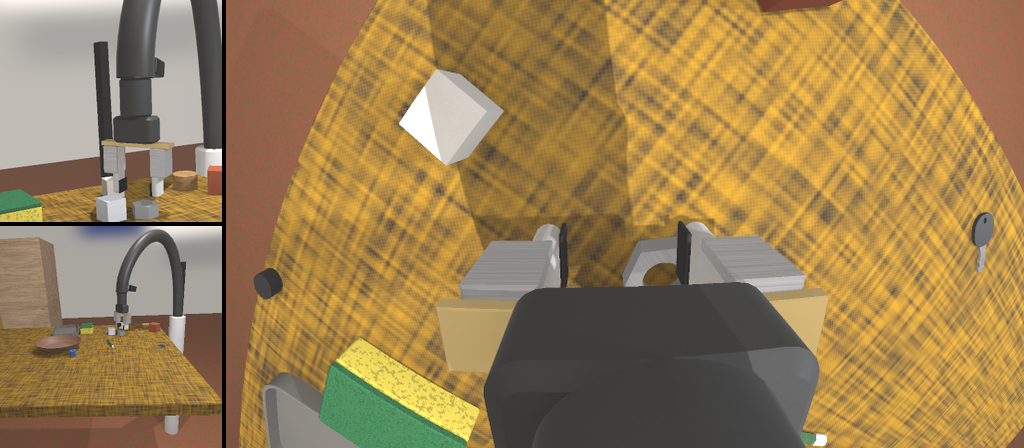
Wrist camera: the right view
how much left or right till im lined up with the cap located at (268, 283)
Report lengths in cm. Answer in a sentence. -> To be in line with the cap located at (268, 283), the fingertips should slide 21.4 cm left.
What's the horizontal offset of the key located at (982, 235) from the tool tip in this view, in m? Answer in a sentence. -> Laterally, the key located at (982, 235) lies away from the gripper tips by 0.244 m right.
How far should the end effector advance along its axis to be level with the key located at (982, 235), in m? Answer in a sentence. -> The forward offset of the key located at (982, 235) from the gripper's fingertips along the tool axis is 0.015 m.
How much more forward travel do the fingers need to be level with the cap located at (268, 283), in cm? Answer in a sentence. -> The approach depth from the fingertips to the cap located at (268, 283) is about 1.8 cm.
